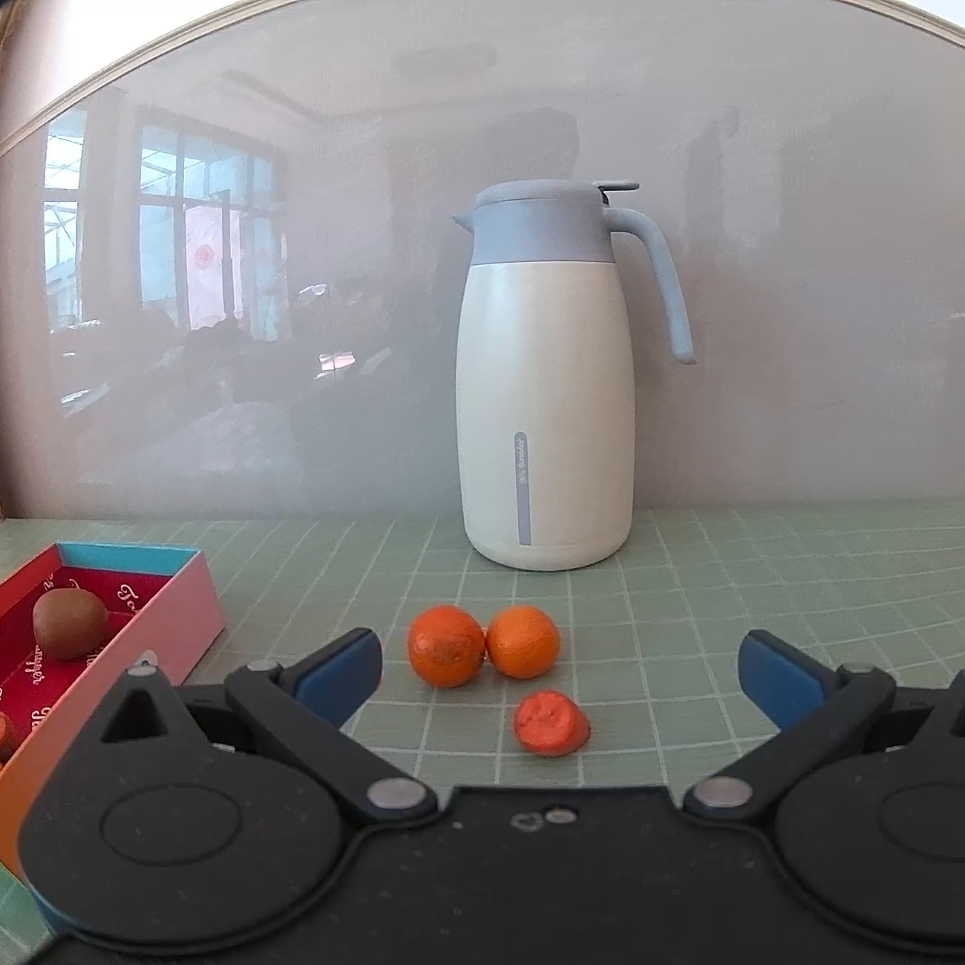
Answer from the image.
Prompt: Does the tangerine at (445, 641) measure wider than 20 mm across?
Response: yes

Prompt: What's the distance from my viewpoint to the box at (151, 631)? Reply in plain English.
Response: 230 mm, roughly.

